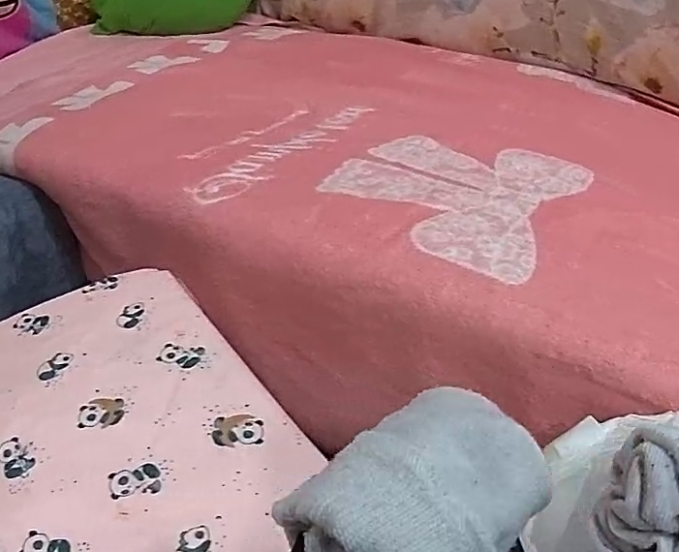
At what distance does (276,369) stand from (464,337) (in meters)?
0.205

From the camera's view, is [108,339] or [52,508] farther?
[108,339]

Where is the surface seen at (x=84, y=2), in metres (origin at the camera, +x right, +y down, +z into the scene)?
(-0.525, -0.579, 1.057)

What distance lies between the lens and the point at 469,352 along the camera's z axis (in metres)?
0.437

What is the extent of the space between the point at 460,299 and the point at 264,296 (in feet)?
0.589

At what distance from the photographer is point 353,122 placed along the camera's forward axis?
27.17 inches

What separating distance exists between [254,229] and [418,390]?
0.195 m

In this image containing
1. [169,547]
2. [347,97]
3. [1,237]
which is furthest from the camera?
[347,97]

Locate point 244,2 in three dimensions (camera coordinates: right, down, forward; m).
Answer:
(-0.207, -0.576, 1.146)

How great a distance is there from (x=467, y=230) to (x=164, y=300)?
260 millimetres

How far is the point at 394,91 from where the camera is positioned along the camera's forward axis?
2.589 feet

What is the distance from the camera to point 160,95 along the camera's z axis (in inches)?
30.14

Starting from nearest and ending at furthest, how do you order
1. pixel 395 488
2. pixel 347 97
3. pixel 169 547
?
pixel 395 488 < pixel 169 547 < pixel 347 97

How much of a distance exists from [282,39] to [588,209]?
694 millimetres

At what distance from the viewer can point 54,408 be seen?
384 mm

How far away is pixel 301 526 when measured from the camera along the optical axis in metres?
0.098

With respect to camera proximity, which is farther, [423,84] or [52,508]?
[423,84]

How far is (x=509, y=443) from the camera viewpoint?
0.348 ft

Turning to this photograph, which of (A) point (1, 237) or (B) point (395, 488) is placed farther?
(A) point (1, 237)

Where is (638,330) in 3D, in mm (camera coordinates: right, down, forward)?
(223, 35, 407)

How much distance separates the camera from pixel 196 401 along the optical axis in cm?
39.3

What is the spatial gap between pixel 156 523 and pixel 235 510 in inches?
1.91

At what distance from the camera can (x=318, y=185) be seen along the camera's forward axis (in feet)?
1.806
